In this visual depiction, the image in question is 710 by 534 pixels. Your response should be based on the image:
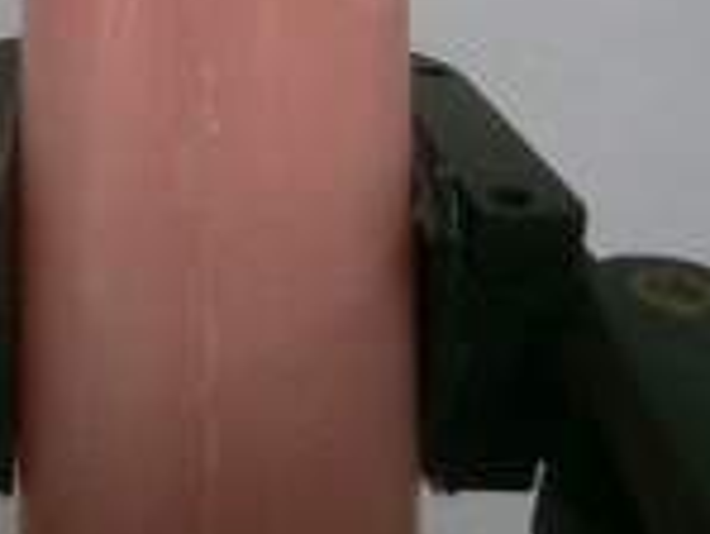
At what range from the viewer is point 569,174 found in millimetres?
189

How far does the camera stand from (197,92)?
0.069 metres

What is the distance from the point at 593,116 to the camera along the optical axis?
192 millimetres

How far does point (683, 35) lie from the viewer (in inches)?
7.77

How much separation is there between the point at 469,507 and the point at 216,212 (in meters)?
0.118

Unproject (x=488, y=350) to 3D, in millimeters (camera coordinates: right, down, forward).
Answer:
(9, 6, 76)

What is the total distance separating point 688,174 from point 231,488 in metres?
0.143

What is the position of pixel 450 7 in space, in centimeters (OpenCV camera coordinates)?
(1.6, -4.6, 18.8)

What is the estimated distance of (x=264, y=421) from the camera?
71mm

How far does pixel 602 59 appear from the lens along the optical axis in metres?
0.193

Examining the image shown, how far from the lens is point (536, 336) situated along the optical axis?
7.7 cm

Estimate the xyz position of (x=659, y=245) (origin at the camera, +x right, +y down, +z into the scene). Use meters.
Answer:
(0.050, -0.004, 0.191)

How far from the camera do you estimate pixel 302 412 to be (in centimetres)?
7.1

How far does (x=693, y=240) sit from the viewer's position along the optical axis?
19.3 cm
